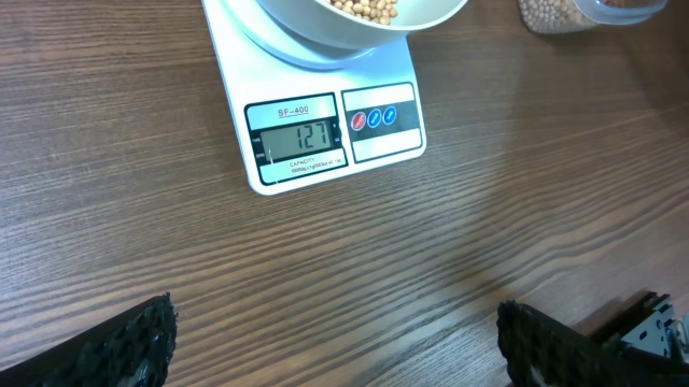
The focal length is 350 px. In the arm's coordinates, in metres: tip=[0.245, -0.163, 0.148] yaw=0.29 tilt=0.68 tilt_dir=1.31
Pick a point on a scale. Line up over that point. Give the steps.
Scale: pixel (324, 100)
Going straight down, the gripper lands at: (251, 265)
Gap right in the picture: about 0.042 m
Gap up in the picture: about 0.118 m
Picture right, in the arm's axes = (cos(yaw), sin(yaw)) = (cos(0.29), sin(0.29)) = (0.958, 0.286)
Picture up, in the arm's axes = (-sin(yaw), cos(yaw)) = (-0.286, 0.958)
Move = gap right * picture right + gap up * picture up = 0.042 * (0.958, 0.286) + 0.118 * (-0.286, 0.958) = (0.006, 0.125) m
New position = tip + move = (0.245, -0.163) + (0.006, 0.125) = (0.251, -0.038) m
Length of the move = sqrt(0.006^2 + 0.125^2) = 0.125 m
Lined up before the move (within 0.02 m)? 0.125 >= 0.02, so no
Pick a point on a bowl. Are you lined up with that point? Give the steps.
Bowl: pixel (331, 27)
Going straight down, the gripper lands at: (251, 265)
Gap right in the picture: about 0.022 m
Gap up in the picture: about 0.133 m
Picture right, in the arm's axes = (cos(yaw), sin(yaw)) = (cos(0.29), sin(0.29)) = (0.958, 0.286)
Picture up, in the arm's axes = (-sin(yaw), cos(yaw)) = (-0.286, 0.958)
Move = gap right * picture right + gap up * picture up = 0.022 * (0.958, 0.286) + 0.133 * (-0.286, 0.958) = (-0.017, 0.134) m
New position = tip + move = (0.245, -0.163) + (-0.017, 0.134) = (0.228, -0.029) m
Length of the move = sqrt((-0.017)^2 + 0.134^2) = 0.135 m
Lined up (within 0.02 m)? 0.135 >= 0.02, so no
